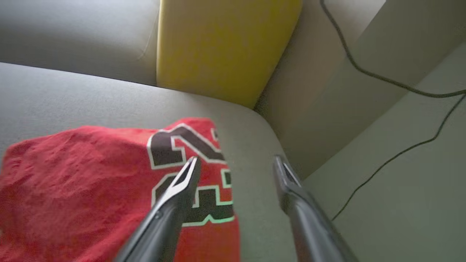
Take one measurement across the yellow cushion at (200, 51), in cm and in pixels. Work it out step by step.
Real span ≈ 27.4 cm
Endpoints: (157, 50), (281, 54)
Span in the image = √((281 − 157)² + (54 − 50)²) = 124 px
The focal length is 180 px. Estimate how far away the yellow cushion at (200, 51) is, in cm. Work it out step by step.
Distance = focal length × real span ÷ span in the image = 180 × 27.4 ÷ 124 = 39.8 cm
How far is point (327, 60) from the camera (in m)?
0.333
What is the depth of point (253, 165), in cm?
32.6
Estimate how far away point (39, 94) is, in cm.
27.1
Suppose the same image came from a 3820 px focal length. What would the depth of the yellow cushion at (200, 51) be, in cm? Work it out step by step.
Distance = focal length × real span ÷ span in the image = 3820 × 27.4 ÷ 124 = 844.1 cm
